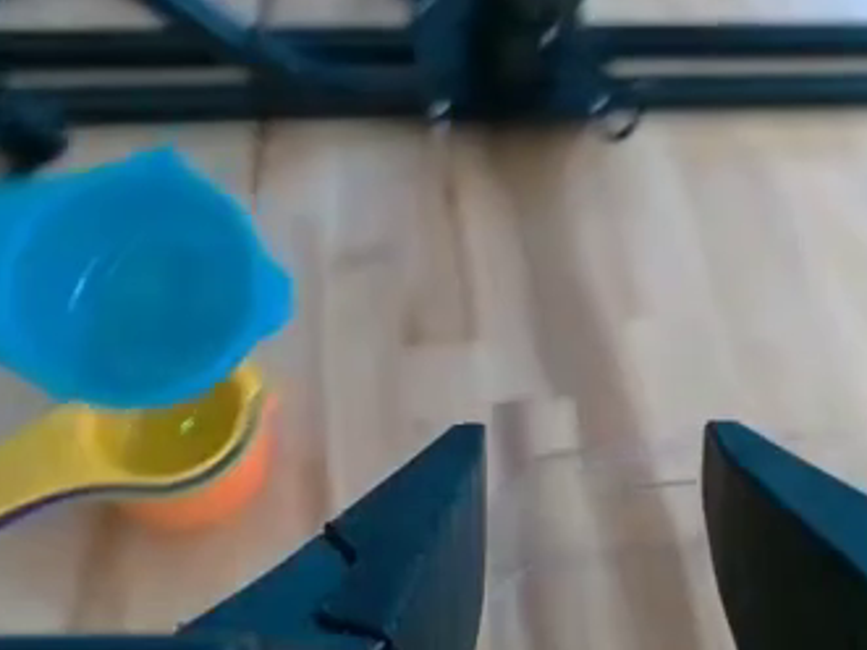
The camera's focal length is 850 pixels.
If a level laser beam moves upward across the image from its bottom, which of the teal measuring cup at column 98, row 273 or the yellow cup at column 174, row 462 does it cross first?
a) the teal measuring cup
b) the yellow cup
b
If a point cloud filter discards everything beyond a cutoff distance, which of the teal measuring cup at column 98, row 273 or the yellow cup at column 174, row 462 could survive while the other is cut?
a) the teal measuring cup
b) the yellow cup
a
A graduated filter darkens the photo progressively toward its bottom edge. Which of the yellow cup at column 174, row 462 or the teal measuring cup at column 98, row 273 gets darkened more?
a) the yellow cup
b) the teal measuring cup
a
